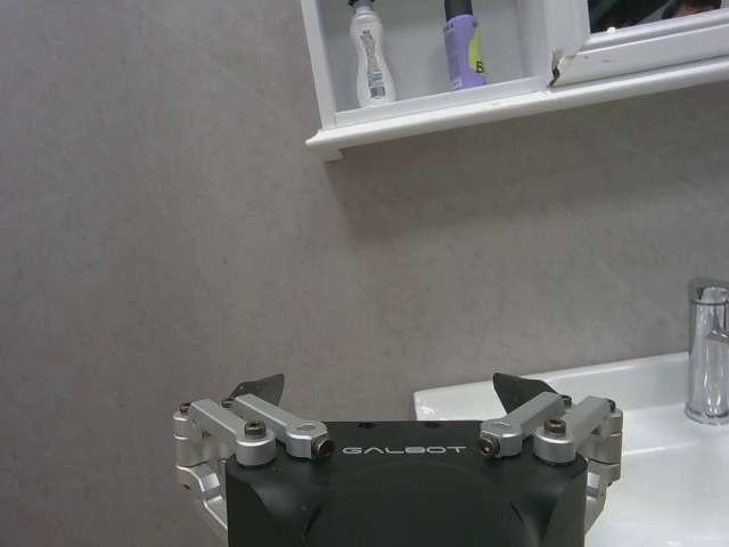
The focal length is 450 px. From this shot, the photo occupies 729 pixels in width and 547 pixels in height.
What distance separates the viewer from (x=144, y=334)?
27.14 inches

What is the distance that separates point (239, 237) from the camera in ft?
2.18

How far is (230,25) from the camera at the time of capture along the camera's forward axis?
0.62 meters

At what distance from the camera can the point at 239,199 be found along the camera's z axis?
2.152 ft

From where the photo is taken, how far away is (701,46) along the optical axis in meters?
0.50

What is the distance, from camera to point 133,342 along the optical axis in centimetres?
69.2

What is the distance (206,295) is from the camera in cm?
67.7

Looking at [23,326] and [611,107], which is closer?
[611,107]

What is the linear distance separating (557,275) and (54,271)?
0.76 m

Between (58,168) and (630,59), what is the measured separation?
0.78 m

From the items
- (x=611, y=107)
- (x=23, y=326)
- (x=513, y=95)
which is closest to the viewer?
(x=513, y=95)

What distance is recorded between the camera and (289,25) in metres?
0.62

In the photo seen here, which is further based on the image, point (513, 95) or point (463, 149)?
point (463, 149)

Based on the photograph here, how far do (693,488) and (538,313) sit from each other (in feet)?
0.91

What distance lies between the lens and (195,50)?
0.63 metres

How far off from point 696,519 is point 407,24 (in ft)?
2.40

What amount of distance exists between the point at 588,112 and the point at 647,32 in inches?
4.76

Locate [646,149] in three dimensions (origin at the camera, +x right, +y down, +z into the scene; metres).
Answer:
(0.387, -0.180, 0.623)

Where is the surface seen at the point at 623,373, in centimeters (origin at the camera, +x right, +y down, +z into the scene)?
(36.7, 13.7, 64.3)

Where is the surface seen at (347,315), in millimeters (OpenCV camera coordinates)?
(-31, 55, 672)

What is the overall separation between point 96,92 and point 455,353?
0.65 metres

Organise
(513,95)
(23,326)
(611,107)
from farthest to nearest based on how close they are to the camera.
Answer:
(23,326) → (611,107) → (513,95)

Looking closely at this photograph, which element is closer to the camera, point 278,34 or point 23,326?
point 278,34
